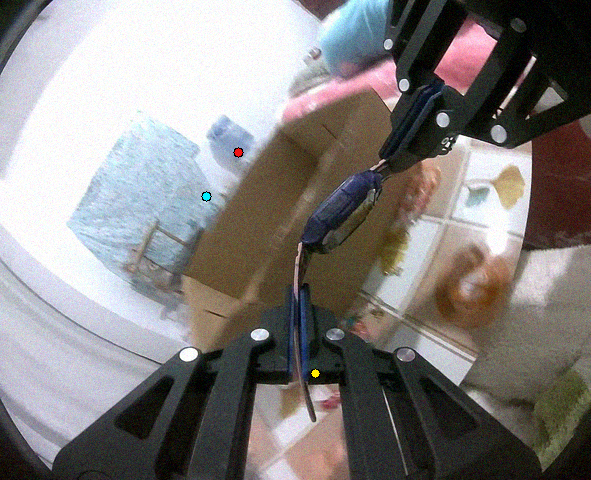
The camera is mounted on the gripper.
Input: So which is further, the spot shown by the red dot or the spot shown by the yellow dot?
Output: The spot shown by the red dot
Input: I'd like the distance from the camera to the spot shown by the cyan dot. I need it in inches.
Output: About 76.7 in
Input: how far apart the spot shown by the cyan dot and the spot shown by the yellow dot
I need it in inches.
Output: About 83.0 in
